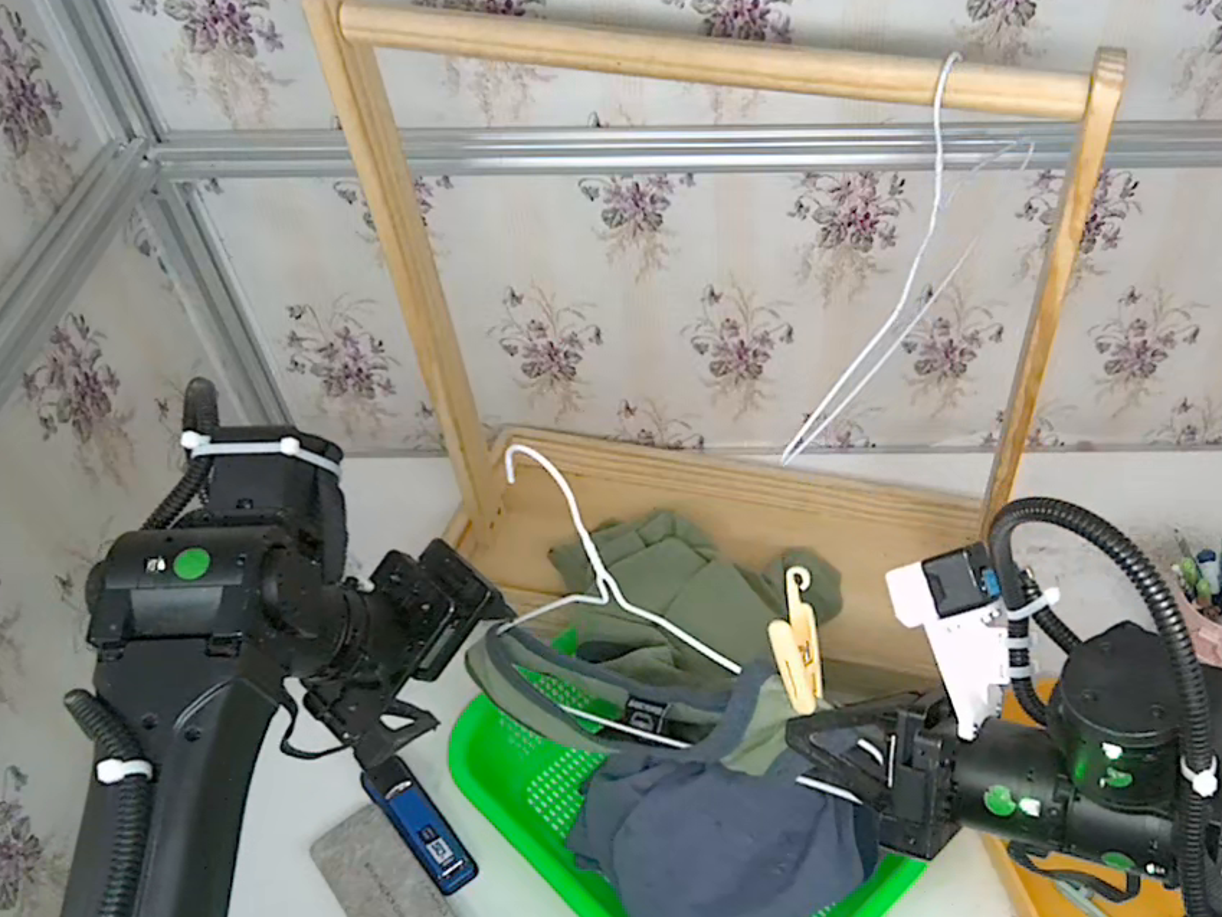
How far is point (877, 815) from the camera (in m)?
0.54
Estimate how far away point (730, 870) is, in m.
0.82
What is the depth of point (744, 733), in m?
0.61
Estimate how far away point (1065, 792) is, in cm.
49.1
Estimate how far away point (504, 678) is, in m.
0.76
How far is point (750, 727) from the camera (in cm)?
60.1
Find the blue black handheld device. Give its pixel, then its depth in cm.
(452, 873), 88.3 cm
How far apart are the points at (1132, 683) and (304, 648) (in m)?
0.41
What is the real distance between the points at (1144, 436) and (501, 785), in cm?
84.7
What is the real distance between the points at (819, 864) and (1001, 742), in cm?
34.0
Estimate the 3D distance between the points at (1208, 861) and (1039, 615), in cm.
13.1
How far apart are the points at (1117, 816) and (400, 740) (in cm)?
43.7
